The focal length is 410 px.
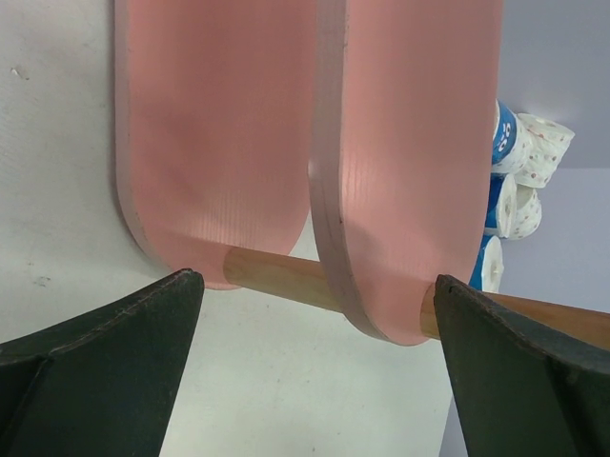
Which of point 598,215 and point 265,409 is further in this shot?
point 598,215

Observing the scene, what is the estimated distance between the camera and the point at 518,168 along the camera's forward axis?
72.9 centimetres

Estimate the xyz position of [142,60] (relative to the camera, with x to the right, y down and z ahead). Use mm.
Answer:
(-101, -105, 265)

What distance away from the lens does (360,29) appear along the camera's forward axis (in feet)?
0.501

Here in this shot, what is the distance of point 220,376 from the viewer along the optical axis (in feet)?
1.199

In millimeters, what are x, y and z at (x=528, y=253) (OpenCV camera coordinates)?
(503, 57, 892)

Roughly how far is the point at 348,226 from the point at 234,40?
22.1 centimetres

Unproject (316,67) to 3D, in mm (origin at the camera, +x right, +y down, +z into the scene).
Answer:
(5, -59, 153)

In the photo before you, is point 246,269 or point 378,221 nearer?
point 378,221

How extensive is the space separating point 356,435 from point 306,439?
118 mm

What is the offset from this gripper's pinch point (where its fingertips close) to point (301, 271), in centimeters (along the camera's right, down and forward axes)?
(-0.6, 1.0, 12.1)

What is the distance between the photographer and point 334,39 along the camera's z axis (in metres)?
0.148

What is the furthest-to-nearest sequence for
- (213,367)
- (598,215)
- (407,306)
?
(598,215) → (213,367) → (407,306)

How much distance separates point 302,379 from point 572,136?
68.7 cm

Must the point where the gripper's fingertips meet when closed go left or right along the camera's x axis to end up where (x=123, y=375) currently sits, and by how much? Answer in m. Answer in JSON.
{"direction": "left", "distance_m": 0.046}

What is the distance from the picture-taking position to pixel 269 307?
40.6cm

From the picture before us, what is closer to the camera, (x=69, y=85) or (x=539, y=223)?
(x=69, y=85)

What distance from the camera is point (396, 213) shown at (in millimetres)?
185

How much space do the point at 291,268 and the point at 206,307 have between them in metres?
0.110

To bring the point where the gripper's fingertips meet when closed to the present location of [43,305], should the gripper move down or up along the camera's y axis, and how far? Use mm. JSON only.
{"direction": "down", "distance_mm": 28}

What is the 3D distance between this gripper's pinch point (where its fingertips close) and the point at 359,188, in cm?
4.1

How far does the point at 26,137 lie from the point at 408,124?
21.4 cm

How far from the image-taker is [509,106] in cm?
77.8

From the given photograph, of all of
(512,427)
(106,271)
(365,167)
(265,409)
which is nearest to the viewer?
(512,427)

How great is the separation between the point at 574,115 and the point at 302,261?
719 mm

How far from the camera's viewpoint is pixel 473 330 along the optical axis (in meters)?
0.105

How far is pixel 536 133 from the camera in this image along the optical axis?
74.7 centimetres
